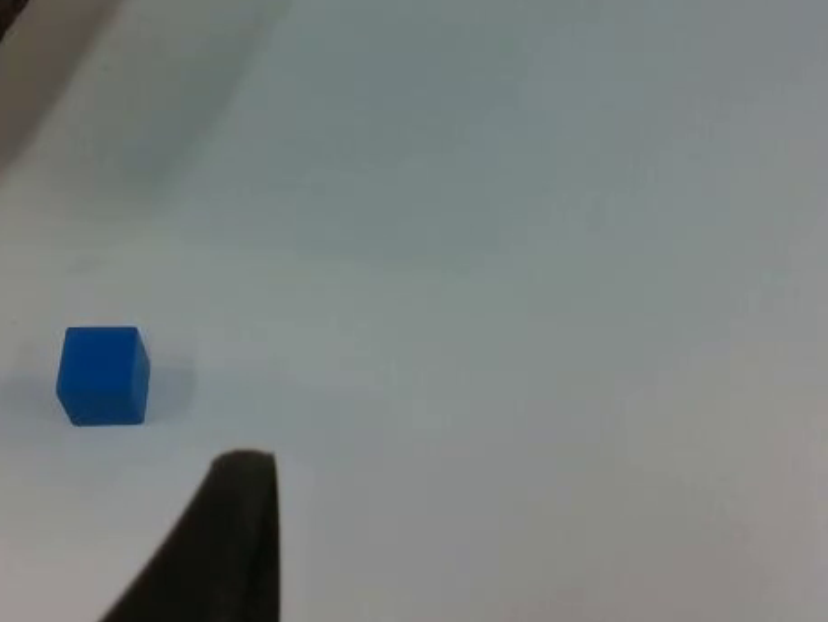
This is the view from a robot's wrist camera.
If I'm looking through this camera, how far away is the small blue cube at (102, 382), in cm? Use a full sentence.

From the lens, the small blue cube at (102, 382) is about 42.8 centimeters away.

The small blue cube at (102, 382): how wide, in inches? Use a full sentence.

In reality, the small blue cube at (102, 382) is 1.5 inches wide.

